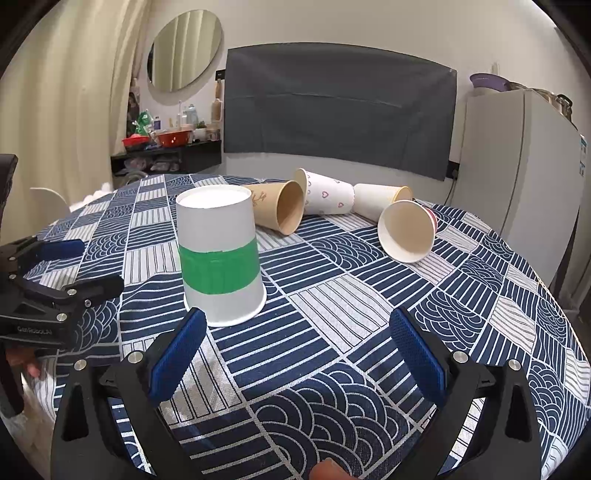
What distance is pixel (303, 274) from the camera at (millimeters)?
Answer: 223 mm
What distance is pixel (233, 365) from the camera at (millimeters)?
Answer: 129 mm
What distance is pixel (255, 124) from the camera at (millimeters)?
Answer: 1000 mm
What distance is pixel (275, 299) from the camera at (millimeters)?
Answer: 189 mm
